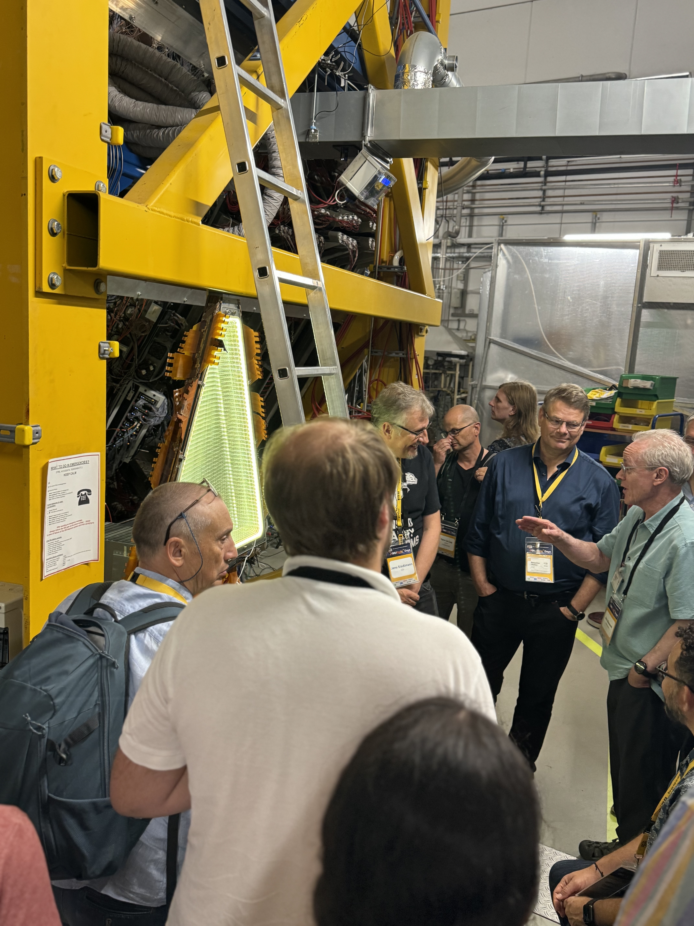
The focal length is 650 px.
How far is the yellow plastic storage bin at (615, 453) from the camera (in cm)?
597.3
